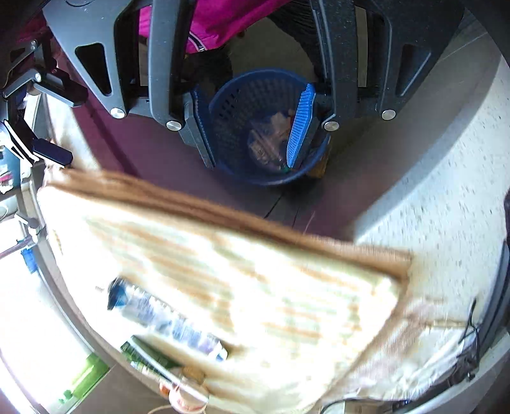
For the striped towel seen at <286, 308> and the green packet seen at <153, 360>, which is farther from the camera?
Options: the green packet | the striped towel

the green packet

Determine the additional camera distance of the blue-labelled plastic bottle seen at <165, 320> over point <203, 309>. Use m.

0.024 meters

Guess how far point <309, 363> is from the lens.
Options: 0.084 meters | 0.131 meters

0.131 meters

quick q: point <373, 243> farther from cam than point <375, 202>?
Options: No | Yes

No

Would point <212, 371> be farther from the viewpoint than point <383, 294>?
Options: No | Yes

Yes

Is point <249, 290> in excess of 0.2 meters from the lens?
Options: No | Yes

No

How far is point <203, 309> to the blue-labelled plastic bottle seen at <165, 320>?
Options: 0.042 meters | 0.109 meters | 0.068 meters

0.068 meters

